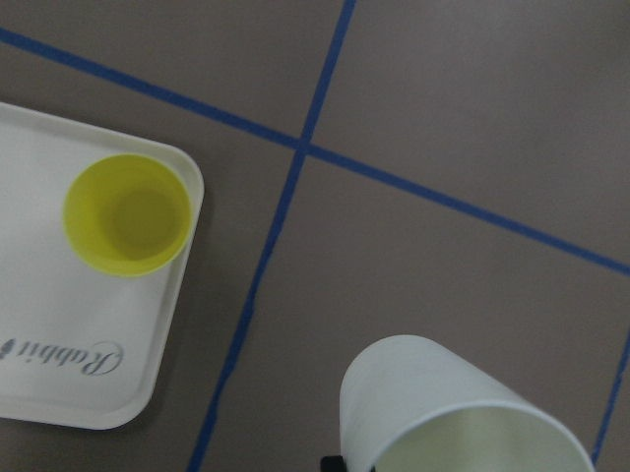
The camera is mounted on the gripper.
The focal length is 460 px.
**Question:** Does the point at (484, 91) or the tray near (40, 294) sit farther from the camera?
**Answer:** The point at (484, 91)

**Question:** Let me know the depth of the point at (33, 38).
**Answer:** ~34.5 cm

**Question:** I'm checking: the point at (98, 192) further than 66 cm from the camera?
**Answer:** No

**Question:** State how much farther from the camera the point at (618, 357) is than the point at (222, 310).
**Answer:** ~9.8 cm

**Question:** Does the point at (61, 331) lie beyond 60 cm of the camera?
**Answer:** No

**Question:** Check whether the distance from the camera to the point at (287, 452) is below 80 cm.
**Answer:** Yes

